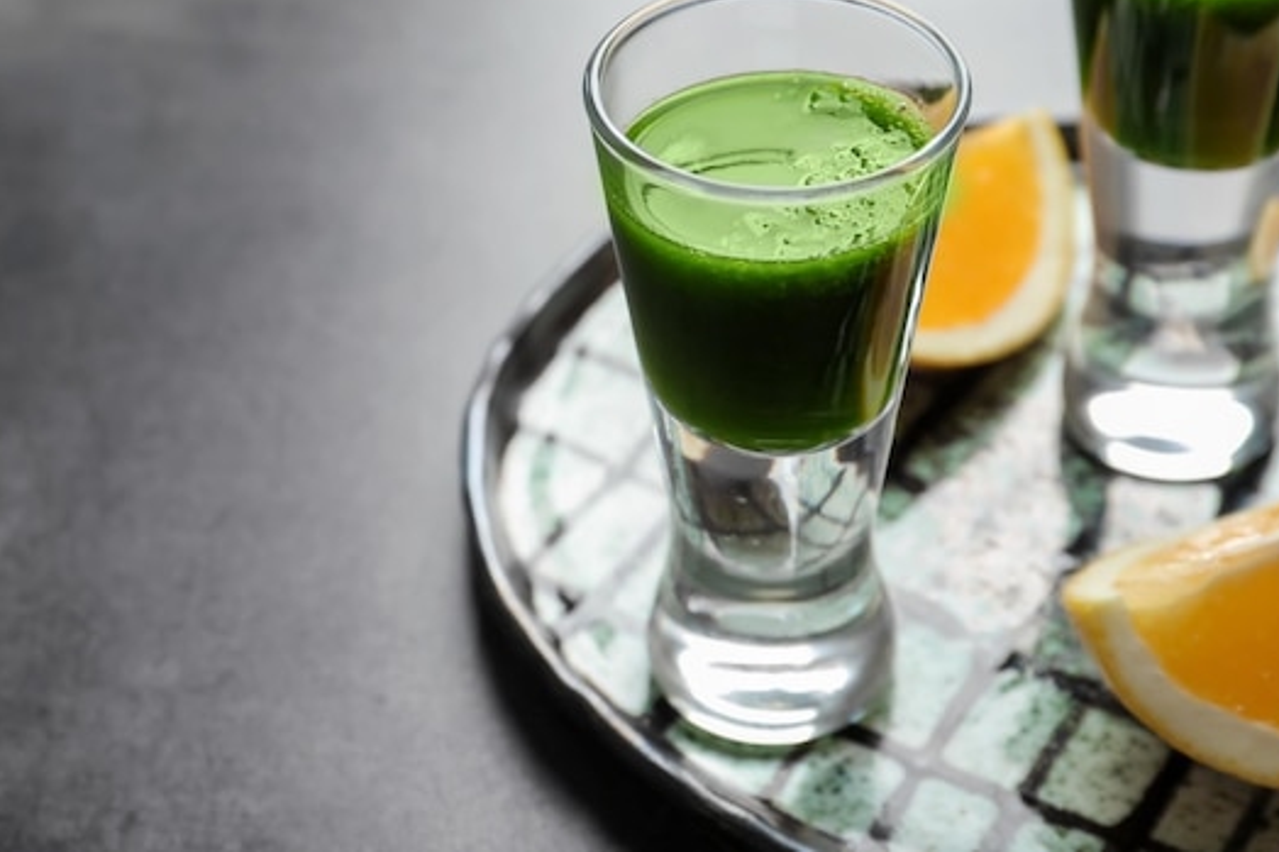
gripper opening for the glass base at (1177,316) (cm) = 2.8
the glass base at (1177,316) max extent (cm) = 4.5
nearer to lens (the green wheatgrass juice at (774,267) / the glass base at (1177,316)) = green wheatgrass juice
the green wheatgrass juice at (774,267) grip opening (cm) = 4.8
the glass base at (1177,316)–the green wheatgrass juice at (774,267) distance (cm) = 11.4
